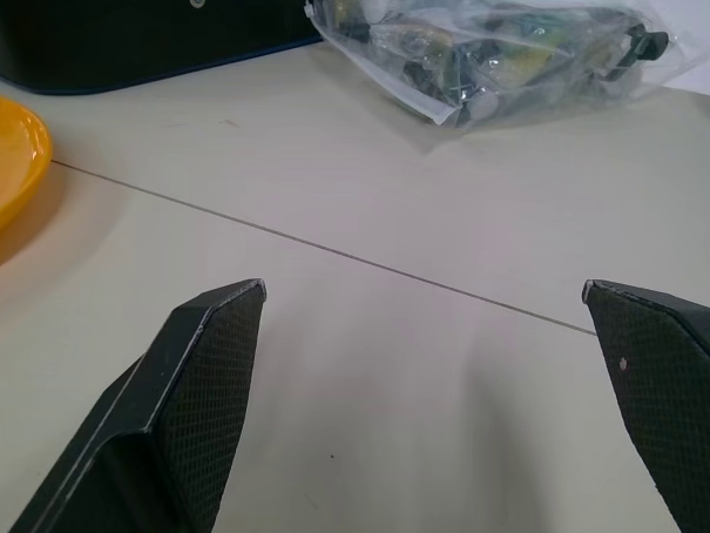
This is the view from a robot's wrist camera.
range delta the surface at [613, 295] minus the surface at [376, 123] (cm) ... -24.4
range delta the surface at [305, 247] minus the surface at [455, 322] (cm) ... 2.8
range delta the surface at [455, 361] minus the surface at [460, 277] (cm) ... -4.0
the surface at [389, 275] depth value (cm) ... 20.3
